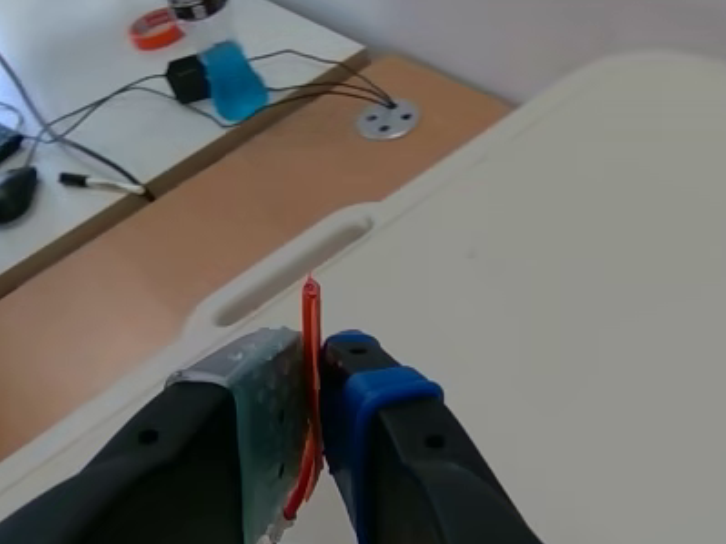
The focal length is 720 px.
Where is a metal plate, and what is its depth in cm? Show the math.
Pixel: (381, 122)
Edge pixels: (357, 120), (419, 120)
Size in the image = 419 − 357 = 62 px
True size ≈ 7.6 cm
Depth = focal length × true size / size in the image = 720 × 7.6 / 62 = 88.3 cm
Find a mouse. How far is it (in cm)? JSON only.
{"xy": [10, 195], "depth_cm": 85.9}
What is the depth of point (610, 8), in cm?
61.8
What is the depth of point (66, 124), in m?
0.972
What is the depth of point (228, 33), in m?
0.845
